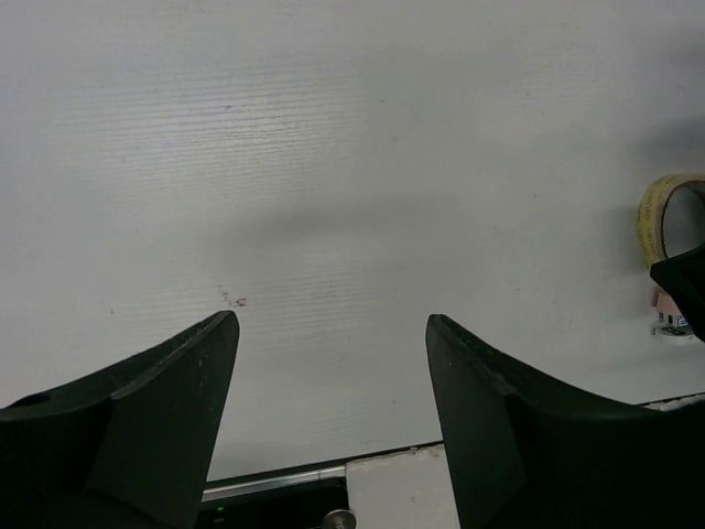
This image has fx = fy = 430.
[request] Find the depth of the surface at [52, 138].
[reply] 0.261 m.
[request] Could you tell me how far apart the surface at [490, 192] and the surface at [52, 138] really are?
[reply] Close to 0.293 m.
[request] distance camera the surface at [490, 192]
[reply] Maybe 0.317 m.
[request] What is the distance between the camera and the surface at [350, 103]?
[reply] Approximately 0.288 m.
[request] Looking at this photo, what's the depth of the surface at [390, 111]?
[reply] It's about 0.293 m away.
